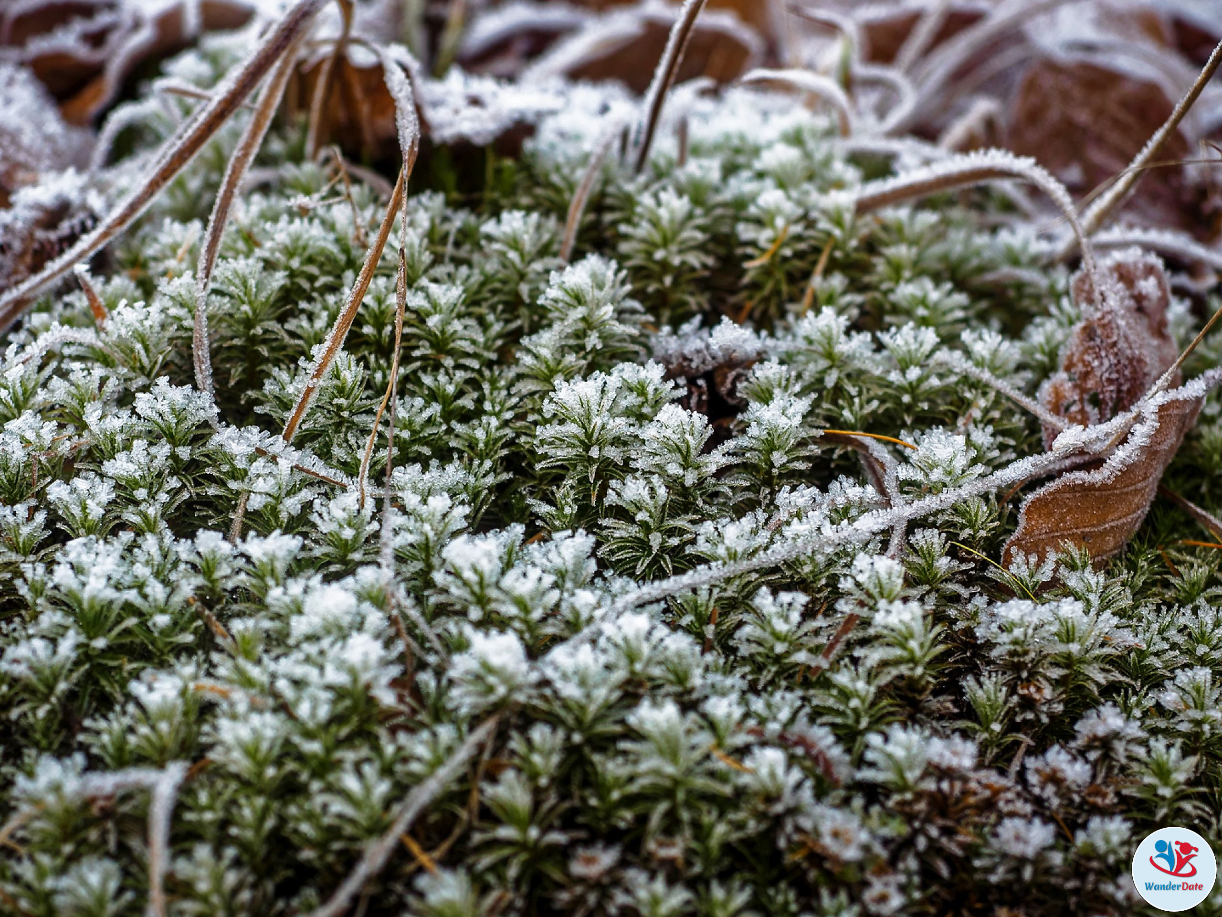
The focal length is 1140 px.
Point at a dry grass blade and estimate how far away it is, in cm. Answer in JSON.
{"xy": [409, 160], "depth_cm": 16.6}
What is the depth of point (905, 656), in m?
0.141
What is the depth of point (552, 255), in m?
0.191
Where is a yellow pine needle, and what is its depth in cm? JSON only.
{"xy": [874, 437], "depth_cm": 16.8}
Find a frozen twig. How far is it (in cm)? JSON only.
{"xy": [227, 199], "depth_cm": 16.9}
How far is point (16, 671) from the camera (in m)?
0.136
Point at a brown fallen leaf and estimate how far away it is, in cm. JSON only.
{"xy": [1102, 396], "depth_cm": 17.3}
